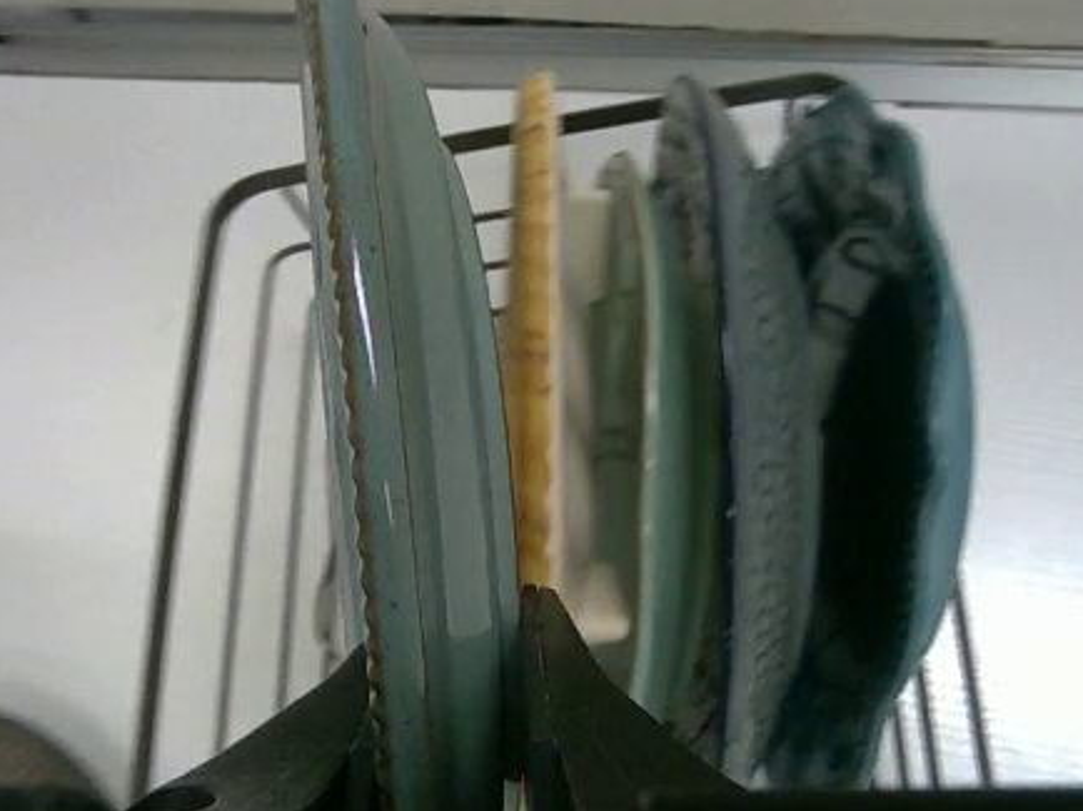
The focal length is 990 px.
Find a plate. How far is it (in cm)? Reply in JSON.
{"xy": [844, 190], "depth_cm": 25.2}
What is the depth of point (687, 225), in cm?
22.2
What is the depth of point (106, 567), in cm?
47.1
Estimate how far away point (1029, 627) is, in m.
0.355
